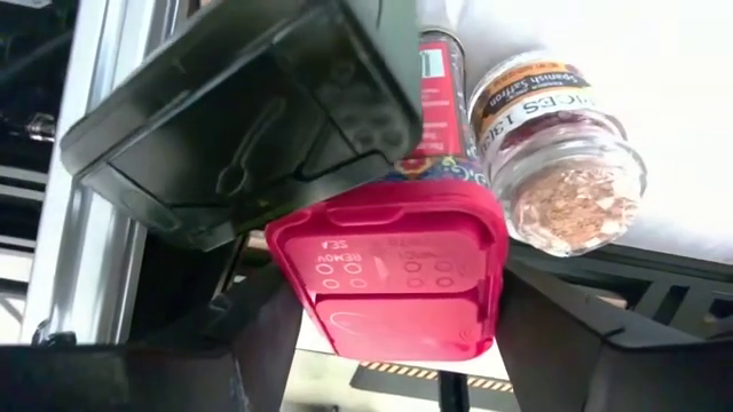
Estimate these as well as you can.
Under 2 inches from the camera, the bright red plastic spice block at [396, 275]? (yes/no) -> No
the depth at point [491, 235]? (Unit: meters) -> 0.074 meters
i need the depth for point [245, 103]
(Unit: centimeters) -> 5.7 centimeters
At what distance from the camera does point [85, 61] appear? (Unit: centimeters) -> 9.8 centimeters
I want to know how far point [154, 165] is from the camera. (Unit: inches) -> 2.5 inches
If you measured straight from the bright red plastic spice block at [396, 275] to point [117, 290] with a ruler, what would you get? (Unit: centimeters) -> 7.9 centimeters
